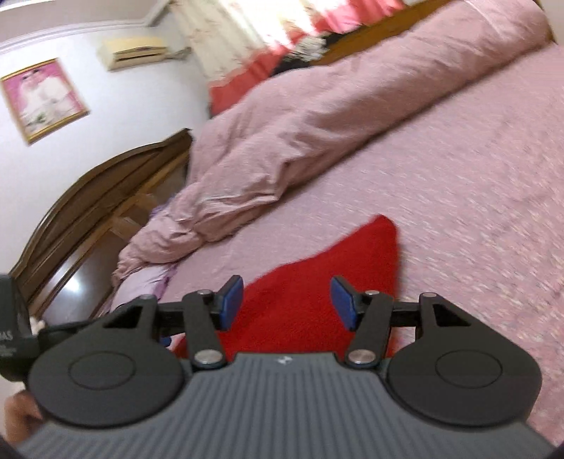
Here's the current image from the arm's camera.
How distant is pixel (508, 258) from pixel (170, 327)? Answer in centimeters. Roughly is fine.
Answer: approx. 30 centimetres
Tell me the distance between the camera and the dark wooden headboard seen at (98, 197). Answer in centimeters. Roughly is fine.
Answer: approx. 131 centimetres
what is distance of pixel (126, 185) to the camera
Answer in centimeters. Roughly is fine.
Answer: approx. 151 centimetres
